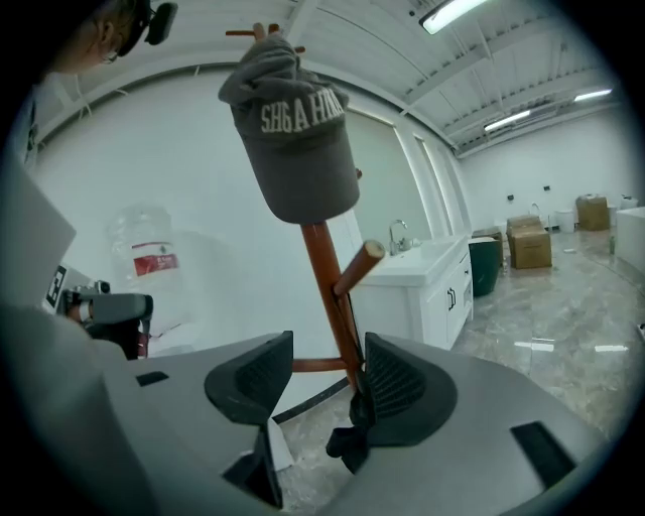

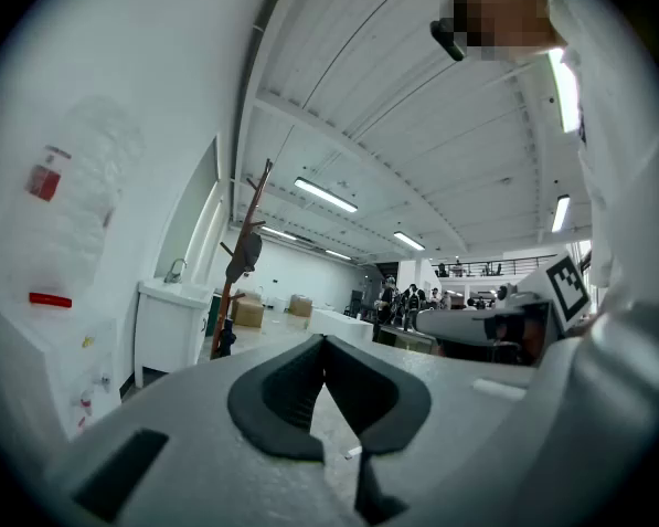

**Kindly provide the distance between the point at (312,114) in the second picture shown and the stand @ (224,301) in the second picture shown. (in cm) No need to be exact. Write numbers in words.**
two hundred nine centimetres

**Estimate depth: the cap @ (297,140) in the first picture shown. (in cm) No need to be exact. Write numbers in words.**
eleven centimetres

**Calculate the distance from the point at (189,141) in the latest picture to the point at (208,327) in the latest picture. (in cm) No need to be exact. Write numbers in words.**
two hundred forty-one centimetres

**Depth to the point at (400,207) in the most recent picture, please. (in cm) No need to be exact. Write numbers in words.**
three hundred five centimetres

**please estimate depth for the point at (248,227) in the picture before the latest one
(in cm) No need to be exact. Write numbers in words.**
seventy-two centimetres

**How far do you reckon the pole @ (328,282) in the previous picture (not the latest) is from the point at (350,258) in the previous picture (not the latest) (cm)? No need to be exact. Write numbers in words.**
eighty-three centimetres

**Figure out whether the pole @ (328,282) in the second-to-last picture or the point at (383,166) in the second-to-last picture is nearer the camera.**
the pole @ (328,282) in the second-to-last picture

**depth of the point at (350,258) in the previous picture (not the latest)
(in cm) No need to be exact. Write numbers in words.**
ninety-nine centimetres

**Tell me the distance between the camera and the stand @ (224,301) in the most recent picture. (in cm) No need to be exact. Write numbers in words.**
seventy-two centimetres

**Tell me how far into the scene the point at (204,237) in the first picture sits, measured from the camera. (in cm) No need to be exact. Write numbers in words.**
sixty-one centimetres

